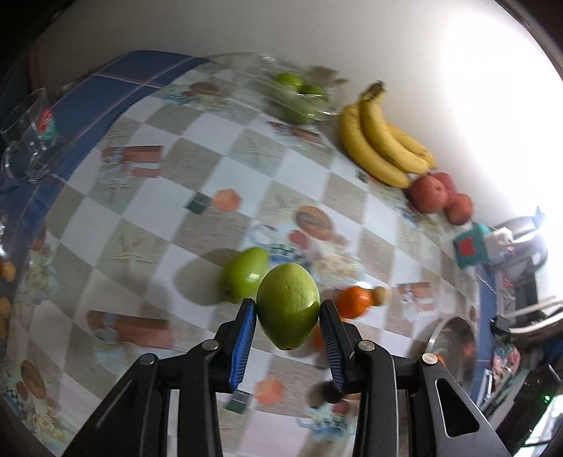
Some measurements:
* **estimated depth of the green fruit at (288, 305):** 4.2 inches.
* **range the green fruit at (288, 305) to the spot at (245, 415):** 5.7 inches.
* **range to the spot at (245, 415):** 6.2 inches.
* **measured depth of the spot at (317, 77):** 12.5 inches.
* **the spot at (446, 268) camera range:** 13.1 inches.
* **closer one (the spot at (405, 149), the spot at (206, 328)):** The spot at (206, 328).
* **distance between the spot at (206, 328) and the spot at (446, 268):** 16.4 inches.
* **lens-to-spot at (360, 75) distance:** 11.6 inches.
